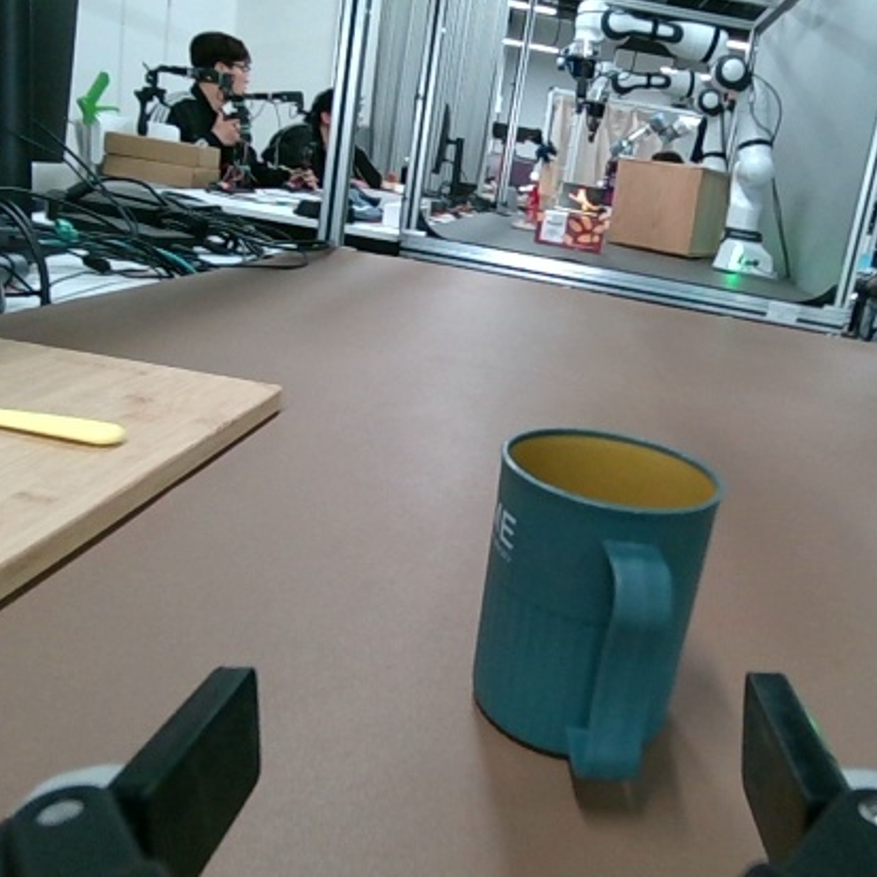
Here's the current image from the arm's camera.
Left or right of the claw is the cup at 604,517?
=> Right, I think.
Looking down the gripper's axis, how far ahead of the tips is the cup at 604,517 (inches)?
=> Around 3.7 in forward.
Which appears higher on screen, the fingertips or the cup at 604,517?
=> In the photo, the cup at 604,517 appears higher than the fingertips.
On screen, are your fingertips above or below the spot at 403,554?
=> In the frame, the fingertips are below the spot at 403,554.
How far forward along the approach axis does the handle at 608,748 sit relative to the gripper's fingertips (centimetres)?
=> 8.3 cm along the approach axis.
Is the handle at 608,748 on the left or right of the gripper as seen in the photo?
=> Right.
